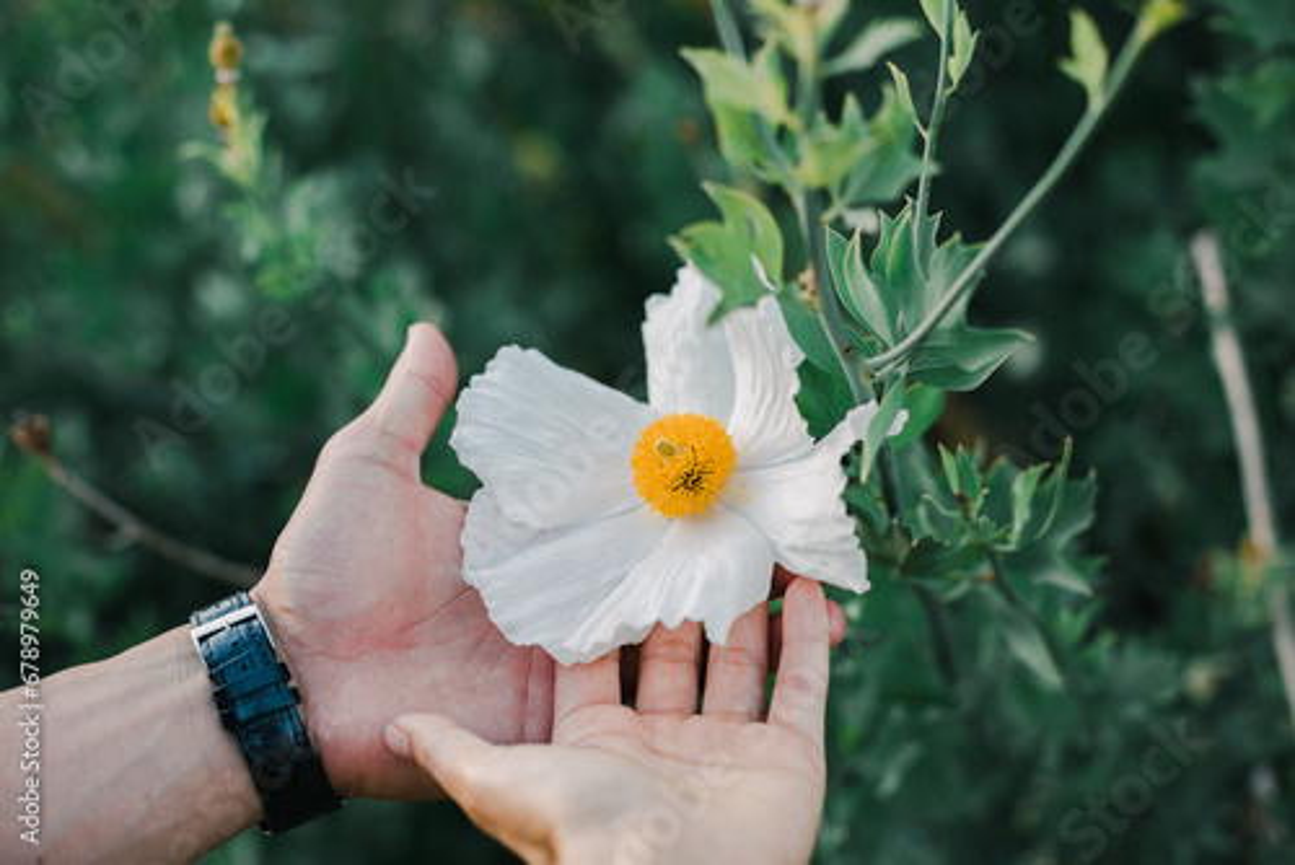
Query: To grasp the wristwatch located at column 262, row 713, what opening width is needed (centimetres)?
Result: 2.3 cm.
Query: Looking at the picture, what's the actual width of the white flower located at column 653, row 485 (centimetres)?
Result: 11.5 cm.
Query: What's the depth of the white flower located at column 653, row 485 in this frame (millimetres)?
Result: 482 mm.
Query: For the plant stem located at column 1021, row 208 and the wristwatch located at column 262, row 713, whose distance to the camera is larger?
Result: The wristwatch.
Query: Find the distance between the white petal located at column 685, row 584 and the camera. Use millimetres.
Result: 464 mm.
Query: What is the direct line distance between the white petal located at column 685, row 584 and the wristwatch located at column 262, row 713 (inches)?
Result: 5.5 in.
